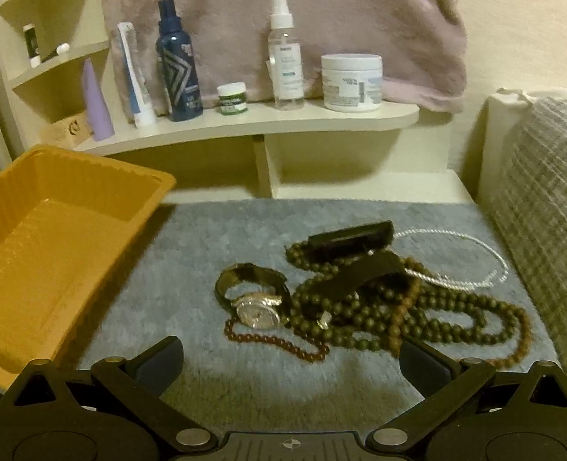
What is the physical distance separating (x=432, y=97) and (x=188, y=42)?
0.29 m

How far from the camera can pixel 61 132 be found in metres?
0.38

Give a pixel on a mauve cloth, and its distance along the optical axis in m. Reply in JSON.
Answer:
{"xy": [293, 6], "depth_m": 0.313}

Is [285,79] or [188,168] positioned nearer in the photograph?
[285,79]

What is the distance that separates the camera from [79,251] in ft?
0.98

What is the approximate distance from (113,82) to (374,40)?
342 millimetres

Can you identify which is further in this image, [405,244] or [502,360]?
[405,244]

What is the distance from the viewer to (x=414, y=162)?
413 mm

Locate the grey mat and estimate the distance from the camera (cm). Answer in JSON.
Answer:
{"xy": [210, 235], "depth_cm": 33.3}

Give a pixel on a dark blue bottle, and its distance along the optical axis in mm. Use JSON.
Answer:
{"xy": [177, 74], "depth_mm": 340}

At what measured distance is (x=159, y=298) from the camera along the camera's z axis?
0.27 metres

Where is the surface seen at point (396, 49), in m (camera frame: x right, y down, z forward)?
(0.124, -0.207, 0.325)

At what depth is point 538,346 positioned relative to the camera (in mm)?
178

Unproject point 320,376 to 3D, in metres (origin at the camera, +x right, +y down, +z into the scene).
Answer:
(0.023, 0.091, 0.195)

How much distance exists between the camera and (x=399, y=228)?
1.020 ft

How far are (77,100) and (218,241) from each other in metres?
0.34

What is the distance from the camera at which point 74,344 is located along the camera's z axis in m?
0.23

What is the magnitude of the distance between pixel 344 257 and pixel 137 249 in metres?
0.21

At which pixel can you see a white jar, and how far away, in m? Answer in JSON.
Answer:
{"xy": [352, 82], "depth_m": 0.302}

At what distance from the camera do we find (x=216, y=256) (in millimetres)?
305

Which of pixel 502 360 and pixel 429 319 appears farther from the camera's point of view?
pixel 429 319
